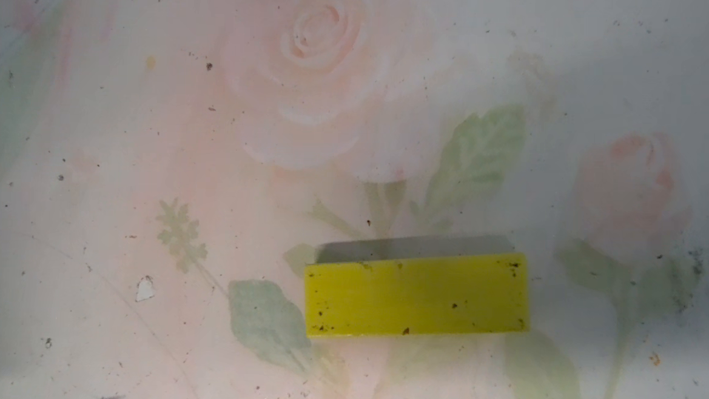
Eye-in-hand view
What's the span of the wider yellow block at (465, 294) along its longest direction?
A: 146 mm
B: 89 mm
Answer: B
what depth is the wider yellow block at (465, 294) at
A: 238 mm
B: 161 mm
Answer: B
